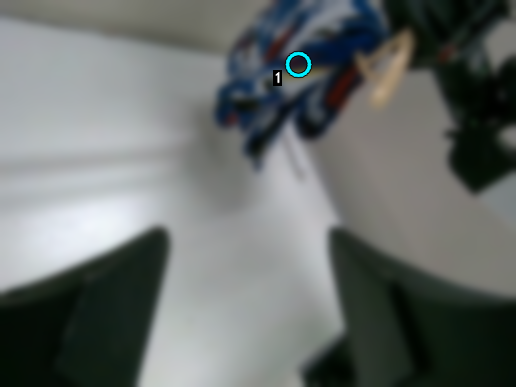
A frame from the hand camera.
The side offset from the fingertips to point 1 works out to 56 millimeters to the right.
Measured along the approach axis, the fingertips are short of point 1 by 304 millimeters.
